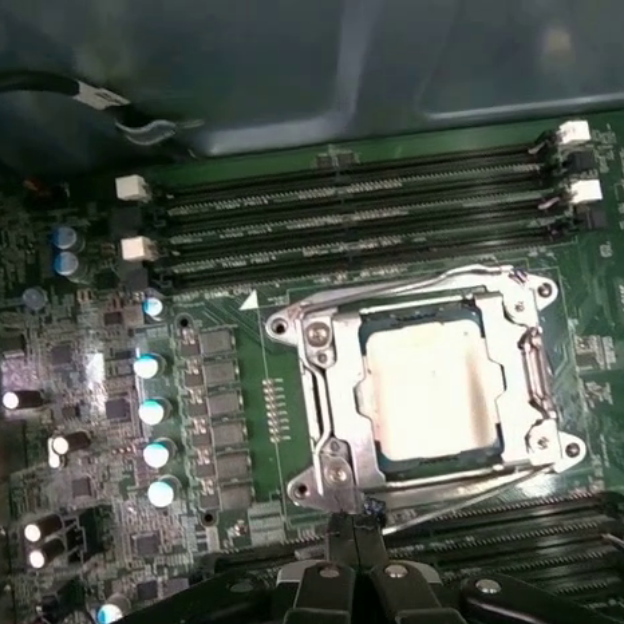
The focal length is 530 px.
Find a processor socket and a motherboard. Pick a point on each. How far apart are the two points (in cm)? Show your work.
Processor socket: pixel (426, 375), depth: about 17.7 cm
Motherboard: pixel (474, 334), depth: about 17.9 cm
Gap in the image plane: about 2.2 cm
Depth gap = 17.9 - 17.7 = 0.2 cm
Distance = sqrt(gap in the image plane^2 + depth gap^2) = sqrt(2.2^2 + 0.2^2) = 2.2 cm
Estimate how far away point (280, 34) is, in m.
0.133
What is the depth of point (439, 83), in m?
0.166
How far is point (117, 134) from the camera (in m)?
0.168
